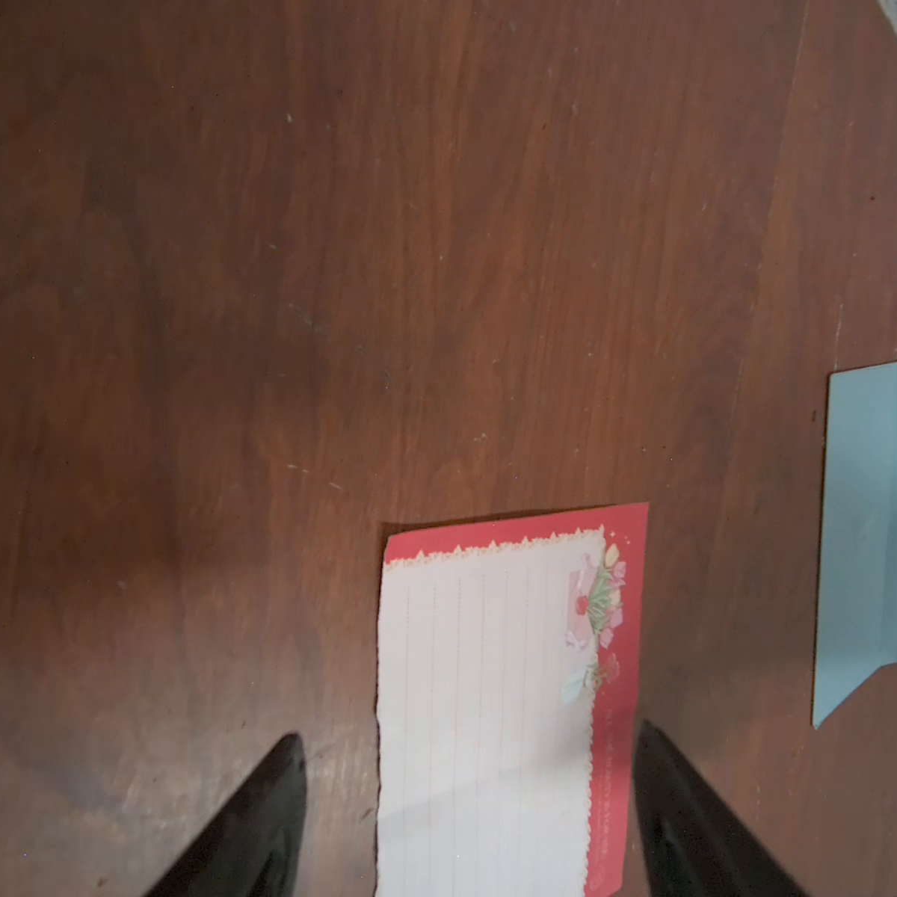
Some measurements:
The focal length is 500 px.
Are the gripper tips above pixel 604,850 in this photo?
Yes.
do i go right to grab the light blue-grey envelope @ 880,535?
yes
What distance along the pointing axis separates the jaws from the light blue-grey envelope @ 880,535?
Estimated 0.243 m.
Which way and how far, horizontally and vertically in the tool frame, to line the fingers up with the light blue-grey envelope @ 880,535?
It's 0.300 m to the right and 0.118 m down in the gripper's frame.
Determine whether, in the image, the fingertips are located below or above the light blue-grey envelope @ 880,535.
In the image, the fingertips are below the light blue-grey envelope @ 880,535.
